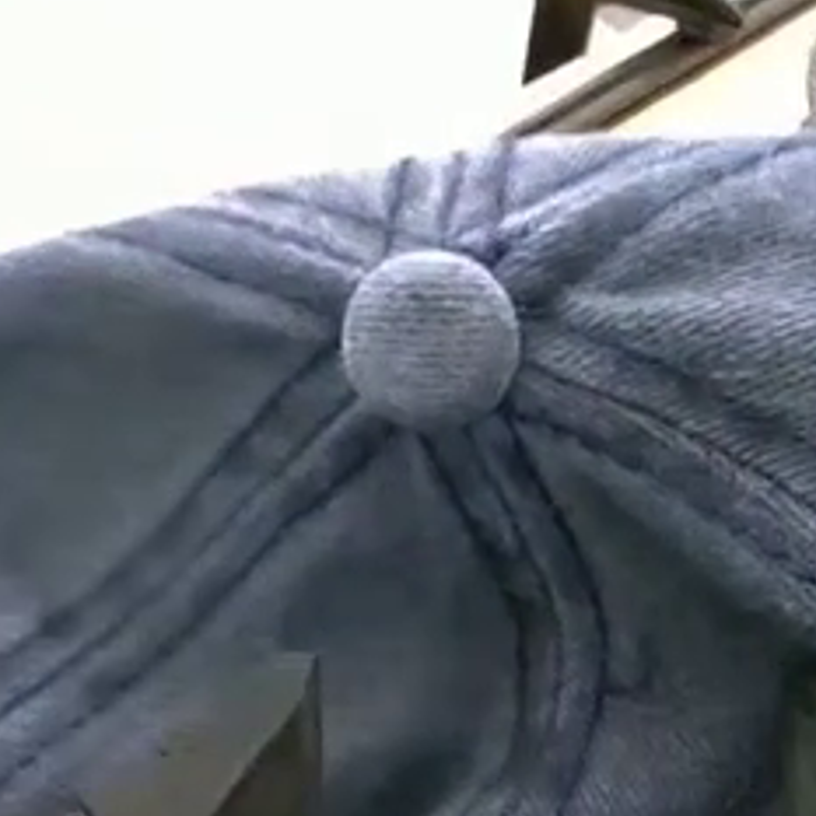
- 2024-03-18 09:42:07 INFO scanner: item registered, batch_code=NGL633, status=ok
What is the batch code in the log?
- NGL633
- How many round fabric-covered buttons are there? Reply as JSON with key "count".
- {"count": 1}
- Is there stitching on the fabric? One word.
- Yes
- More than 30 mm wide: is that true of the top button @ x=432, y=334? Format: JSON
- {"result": false}
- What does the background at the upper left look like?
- It is a plain, bright, whitish area.
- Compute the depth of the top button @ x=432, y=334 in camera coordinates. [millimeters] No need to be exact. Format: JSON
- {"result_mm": 105}
